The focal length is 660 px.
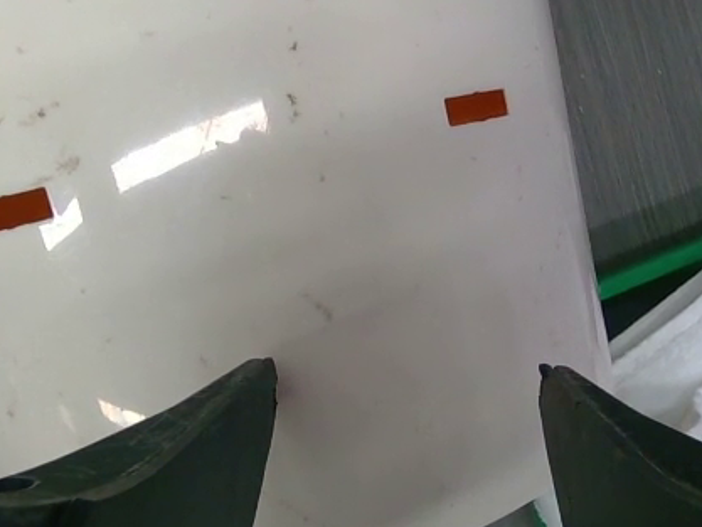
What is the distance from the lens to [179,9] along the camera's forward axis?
14.8 centimetres

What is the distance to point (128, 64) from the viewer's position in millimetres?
149

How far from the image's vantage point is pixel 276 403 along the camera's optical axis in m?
0.16

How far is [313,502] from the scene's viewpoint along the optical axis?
16.5cm

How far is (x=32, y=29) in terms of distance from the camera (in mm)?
149

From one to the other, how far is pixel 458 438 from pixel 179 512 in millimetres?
93

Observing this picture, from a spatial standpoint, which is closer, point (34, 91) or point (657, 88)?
point (34, 91)

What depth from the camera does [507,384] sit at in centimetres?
17.4

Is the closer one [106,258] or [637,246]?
[106,258]

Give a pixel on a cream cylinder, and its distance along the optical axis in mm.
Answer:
[244, 199], 155 mm

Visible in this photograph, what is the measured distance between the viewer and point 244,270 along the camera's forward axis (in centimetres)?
15.8

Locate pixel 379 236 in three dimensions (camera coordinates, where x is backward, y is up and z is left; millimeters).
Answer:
(-161, 7, -7)

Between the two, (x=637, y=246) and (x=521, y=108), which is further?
(x=637, y=246)

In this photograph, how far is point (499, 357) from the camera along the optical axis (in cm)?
17.3

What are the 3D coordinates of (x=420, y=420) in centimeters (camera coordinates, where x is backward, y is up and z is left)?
(-16.8, -4.0, -1.8)

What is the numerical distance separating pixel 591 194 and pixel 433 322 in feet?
0.85

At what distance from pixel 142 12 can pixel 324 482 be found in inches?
4.62

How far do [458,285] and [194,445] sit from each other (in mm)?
87
